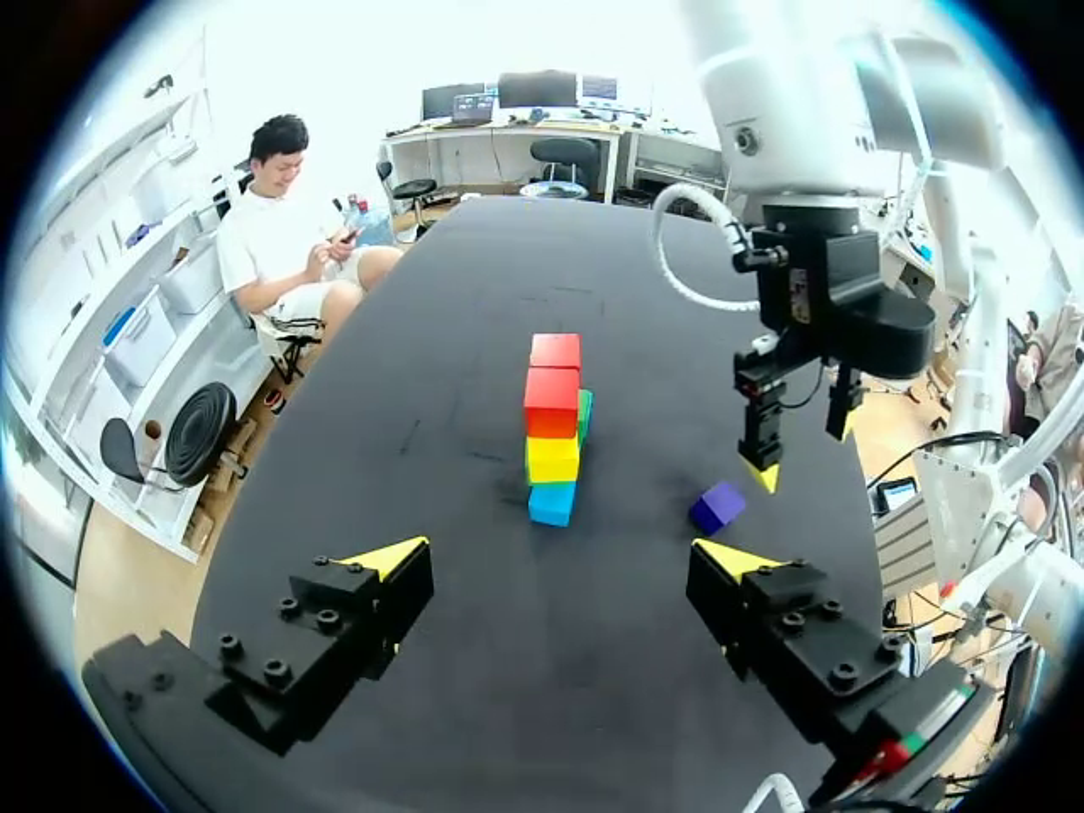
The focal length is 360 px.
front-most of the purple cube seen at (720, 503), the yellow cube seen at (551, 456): the yellow cube
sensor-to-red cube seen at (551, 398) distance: 8in
